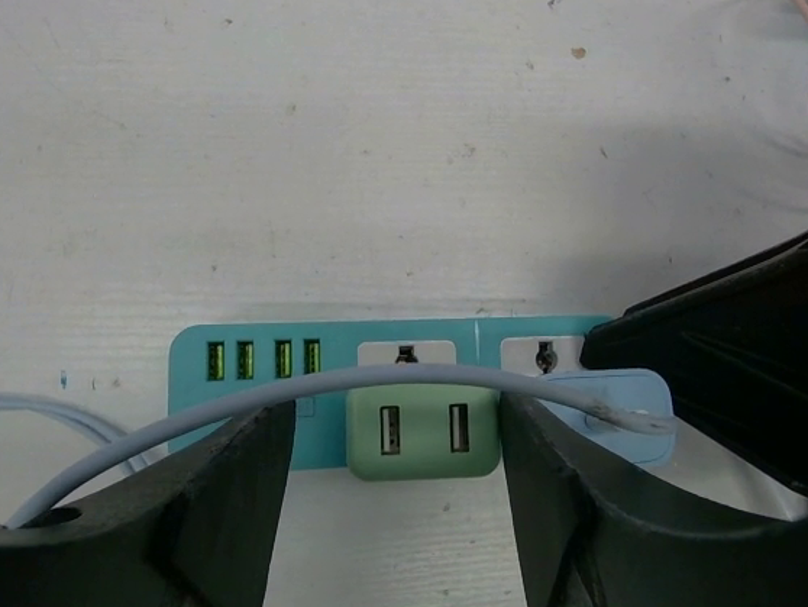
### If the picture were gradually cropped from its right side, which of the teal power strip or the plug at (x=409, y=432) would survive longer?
the teal power strip

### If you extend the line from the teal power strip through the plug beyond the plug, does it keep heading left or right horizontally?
right

